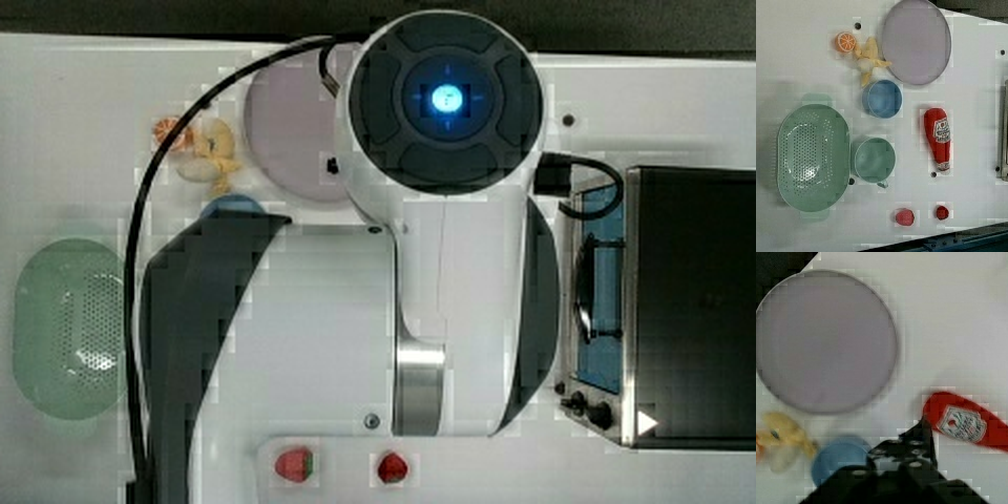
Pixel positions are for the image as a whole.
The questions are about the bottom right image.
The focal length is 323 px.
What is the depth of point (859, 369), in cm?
55.8
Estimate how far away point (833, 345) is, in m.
0.553
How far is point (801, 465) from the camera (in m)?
0.568
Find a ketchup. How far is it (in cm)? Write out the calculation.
Location: (970, 426)
Edge pixels: (965, 441), (977, 403)
Size in the image = sqrt((977 - 965)^2 + (441 - 403)^2) = 40 px
Actual size ≈ 6.9 cm
Distance from the camera = focal length * actual size / size in the image = 323 * 6.9 / 40 = 55.7 cm
